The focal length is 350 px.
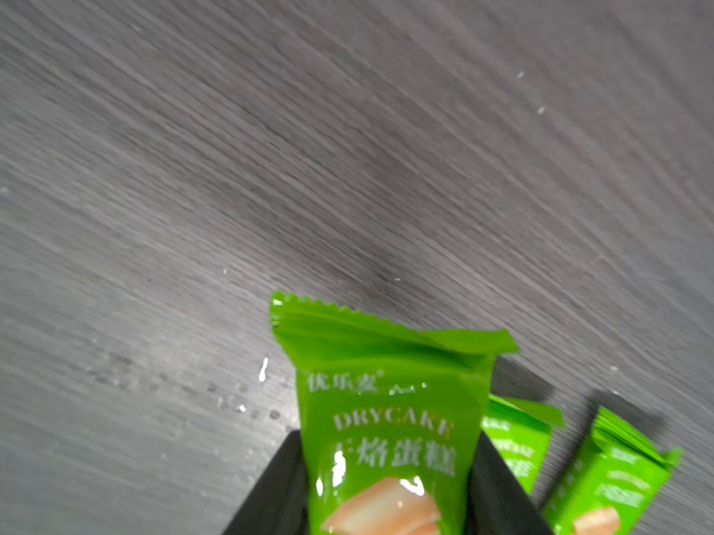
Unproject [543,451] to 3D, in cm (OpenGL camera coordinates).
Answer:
(8.2, -7.5, -15.1)

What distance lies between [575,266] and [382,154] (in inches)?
3.77

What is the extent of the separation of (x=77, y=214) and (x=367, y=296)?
0.103 m

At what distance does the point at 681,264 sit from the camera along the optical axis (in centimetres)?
15.3

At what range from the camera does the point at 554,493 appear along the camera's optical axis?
17.1 cm

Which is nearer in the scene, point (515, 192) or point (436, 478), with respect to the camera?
point (436, 478)

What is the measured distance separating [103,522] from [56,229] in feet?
0.367

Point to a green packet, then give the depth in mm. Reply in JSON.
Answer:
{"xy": [384, 385], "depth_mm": 69}

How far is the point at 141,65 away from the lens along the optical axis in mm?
113

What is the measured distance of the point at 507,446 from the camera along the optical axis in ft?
0.484

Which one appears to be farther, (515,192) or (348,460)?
(515,192)

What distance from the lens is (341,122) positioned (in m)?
0.123

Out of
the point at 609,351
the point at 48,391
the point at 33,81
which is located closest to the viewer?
the point at 33,81

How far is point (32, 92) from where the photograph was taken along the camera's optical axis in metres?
0.112

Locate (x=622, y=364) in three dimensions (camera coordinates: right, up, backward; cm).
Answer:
(12.7, -4.3, -16.2)

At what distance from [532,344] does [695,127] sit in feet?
0.362

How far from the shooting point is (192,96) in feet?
0.383

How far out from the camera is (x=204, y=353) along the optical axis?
137 millimetres
